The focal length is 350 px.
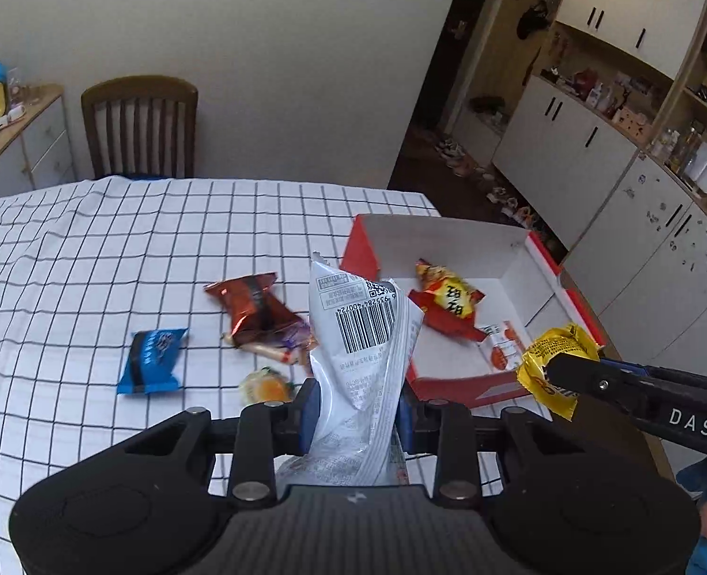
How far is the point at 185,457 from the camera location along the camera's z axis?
6.6 centimetres

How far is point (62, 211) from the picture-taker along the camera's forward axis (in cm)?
42.2

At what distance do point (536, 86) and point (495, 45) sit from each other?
733mm

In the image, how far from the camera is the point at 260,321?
13.48 inches

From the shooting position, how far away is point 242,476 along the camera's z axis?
2.47 inches

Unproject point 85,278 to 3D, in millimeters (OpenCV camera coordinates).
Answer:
(-350, -16, 366)

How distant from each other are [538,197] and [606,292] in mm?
780

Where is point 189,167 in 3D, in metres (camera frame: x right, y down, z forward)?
(-0.531, -0.395, 1.017)

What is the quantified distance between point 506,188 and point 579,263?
2.798 ft

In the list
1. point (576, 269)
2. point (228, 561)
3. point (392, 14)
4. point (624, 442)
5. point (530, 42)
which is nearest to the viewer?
point (228, 561)

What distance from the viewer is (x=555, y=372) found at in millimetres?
160

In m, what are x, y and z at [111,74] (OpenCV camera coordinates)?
(-0.773, -0.694, 0.779)

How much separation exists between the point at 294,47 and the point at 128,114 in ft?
1.919

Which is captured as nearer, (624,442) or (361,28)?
(361,28)

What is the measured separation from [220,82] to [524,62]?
260.5 centimetres

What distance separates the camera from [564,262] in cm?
186.3

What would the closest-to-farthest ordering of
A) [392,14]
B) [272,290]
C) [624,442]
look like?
1. [272,290]
2. [392,14]
3. [624,442]

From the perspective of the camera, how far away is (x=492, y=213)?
2261 mm

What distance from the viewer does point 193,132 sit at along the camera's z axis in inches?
36.69

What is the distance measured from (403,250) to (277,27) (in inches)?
35.96

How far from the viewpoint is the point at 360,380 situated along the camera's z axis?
0.134m

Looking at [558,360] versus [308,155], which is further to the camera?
[308,155]

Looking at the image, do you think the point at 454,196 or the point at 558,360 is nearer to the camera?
the point at 558,360
